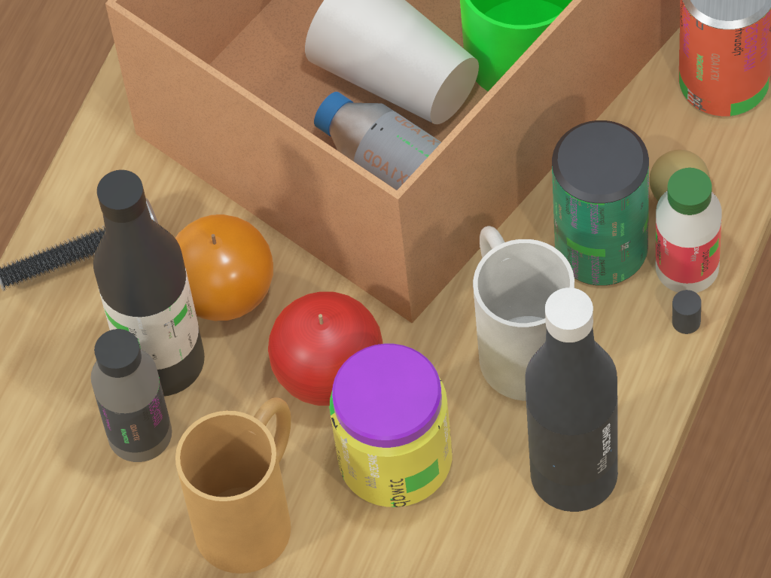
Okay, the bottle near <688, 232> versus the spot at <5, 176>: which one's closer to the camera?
bottle near <688, 232>
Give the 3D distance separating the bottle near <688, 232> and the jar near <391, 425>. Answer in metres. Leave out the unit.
0.25
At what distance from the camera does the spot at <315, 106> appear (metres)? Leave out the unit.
2.51
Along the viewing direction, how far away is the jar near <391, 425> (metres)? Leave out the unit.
2.26
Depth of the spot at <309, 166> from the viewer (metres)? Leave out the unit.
2.33
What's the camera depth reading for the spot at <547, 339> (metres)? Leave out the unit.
2.18
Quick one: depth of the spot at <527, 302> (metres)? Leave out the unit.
2.39
